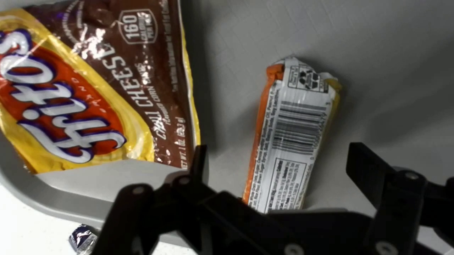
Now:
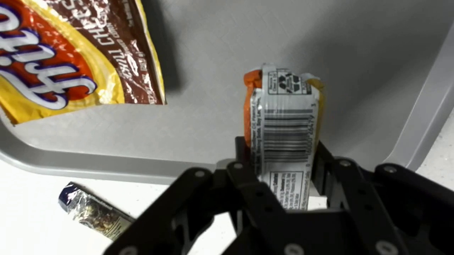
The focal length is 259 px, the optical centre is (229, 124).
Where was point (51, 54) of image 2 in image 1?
[83, 107]
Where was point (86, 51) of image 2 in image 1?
[120, 108]
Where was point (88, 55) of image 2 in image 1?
[122, 112]
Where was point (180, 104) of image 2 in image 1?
[213, 166]
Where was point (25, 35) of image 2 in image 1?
[57, 88]
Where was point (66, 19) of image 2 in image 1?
[104, 78]
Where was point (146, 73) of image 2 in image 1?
[183, 138]
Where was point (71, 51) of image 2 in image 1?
[104, 107]
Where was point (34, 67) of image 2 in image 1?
[63, 121]
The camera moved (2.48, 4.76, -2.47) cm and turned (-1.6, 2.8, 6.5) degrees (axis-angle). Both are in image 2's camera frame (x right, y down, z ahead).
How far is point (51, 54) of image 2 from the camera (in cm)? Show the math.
In image 1: (83, 107)
Lens distortion: small
With the camera's turn undone = (83, 107) rotated by (1.6, -2.8, -6.5) degrees = (64, 117)
Shift in y = 117 - 54 = 63 px
Pixels from centre = 117 - 124 = -7 px
Depth = (focal length · move down - pixels from centre · move ahead) / shift = (259 · 4.76 - (-7) · (-2.47)) / 63 = (1232.84 - 17.29) / 63 = 1215.55 / 63 = 19.3 cm
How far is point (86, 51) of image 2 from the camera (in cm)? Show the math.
In image 1: (120, 108)
Lens distortion: small
With the camera's turn undone = (120, 108) rotated by (1.6, -2.8, -6.5) degrees = (103, 114)
Shift in y = 114 - 51 = 63 px
Pixels from centre = 114 - 124 = -10 px
Depth = (focal length · move down - pixels from centre · move ahead) / shift = (259 · 4.76 - (-10) · (-2.47)) / 63 = (1232.84 - 24.7) / 63 = 1208.14 / 63 = 19.2 cm
